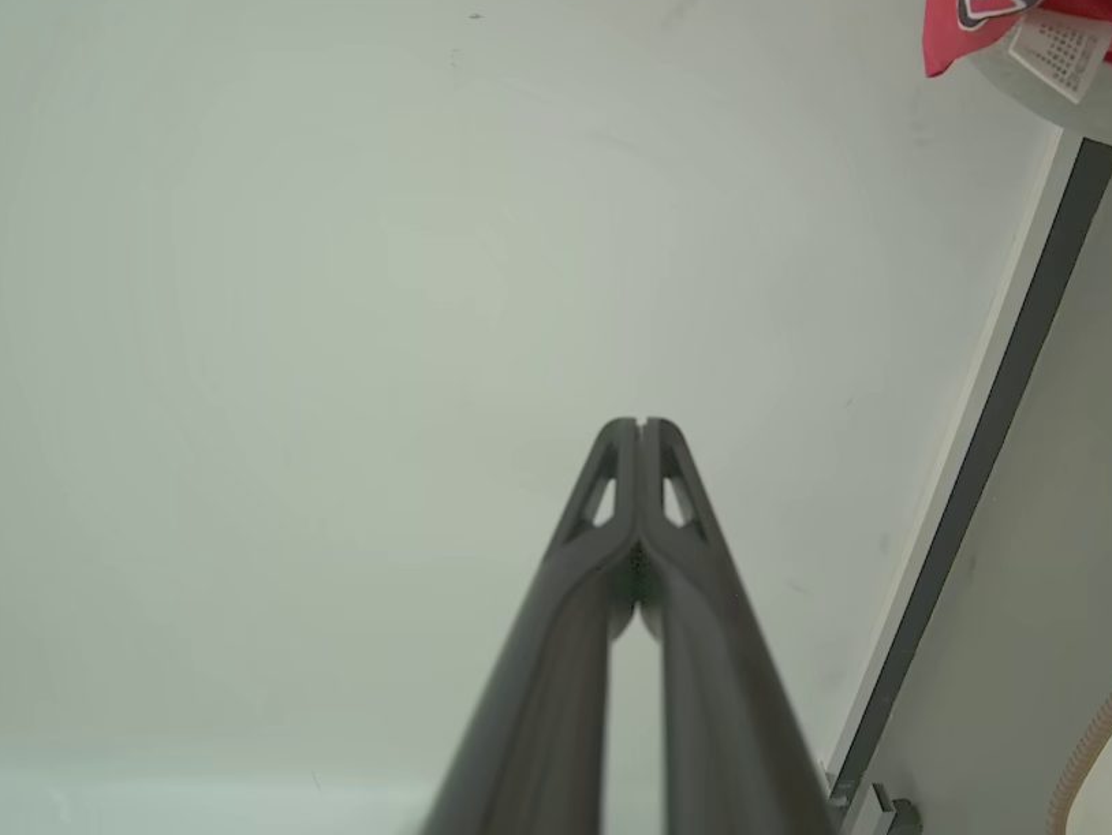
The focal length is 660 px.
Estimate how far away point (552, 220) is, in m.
0.61
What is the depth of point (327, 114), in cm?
55.3
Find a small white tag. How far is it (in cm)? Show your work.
Location: (1060, 44)
Edge pixels: (1019, 24), (1097, 66)
Size in the image = sqrt((1097 - 1019)**2 + (66 - 24)**2) = 89 px
Actual size ~ 2.5 cm
Distance from the camera = focal length * actual size / size in the image = 660 * 2.5 / 89 = 18.5 cm
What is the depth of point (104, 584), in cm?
76.8
